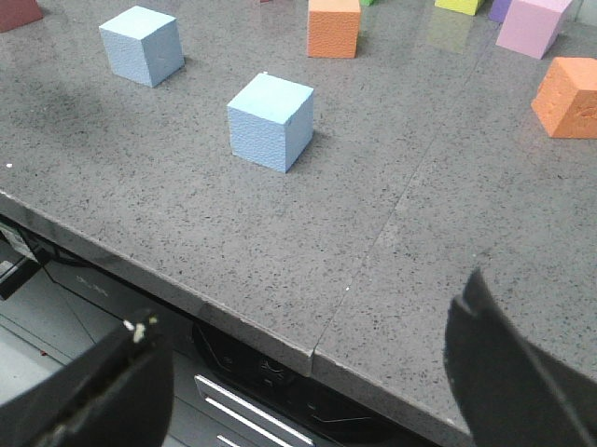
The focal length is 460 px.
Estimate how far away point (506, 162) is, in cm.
45.6
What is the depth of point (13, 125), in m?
0.481
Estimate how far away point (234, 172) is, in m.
0.440
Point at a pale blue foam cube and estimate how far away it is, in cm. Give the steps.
Location: (270, 114)
Opposite edges: (257, 162), (282, 79)
Span in pixels = sqrt((282 - 257)**2 + (162 - 79)**2) = 87 px
True span ~ 8.2 cm
Distance from the camera = focal length * true span / span in pixels = 460 * 8.2 / 87 = 43.4 cm
